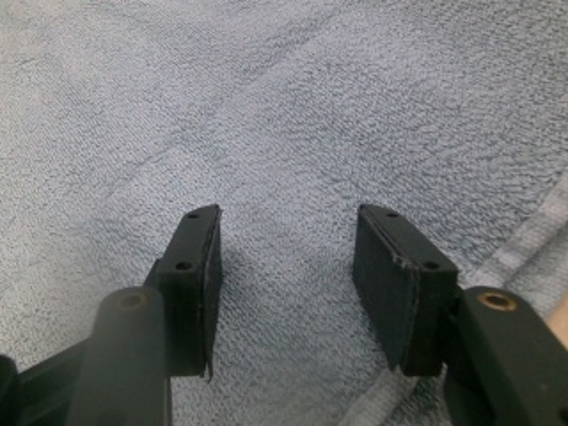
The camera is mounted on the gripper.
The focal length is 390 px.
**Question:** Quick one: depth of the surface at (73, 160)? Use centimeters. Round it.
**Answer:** 19 cm.

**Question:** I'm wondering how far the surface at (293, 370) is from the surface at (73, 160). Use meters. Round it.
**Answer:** 0.16 m.

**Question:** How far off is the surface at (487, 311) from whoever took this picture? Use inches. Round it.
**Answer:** 3 in.

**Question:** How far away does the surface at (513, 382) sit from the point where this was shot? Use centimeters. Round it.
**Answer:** 5 cm.

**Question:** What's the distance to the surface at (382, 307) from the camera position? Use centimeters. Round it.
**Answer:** 9 cm.

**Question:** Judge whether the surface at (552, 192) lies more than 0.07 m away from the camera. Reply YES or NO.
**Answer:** YES.

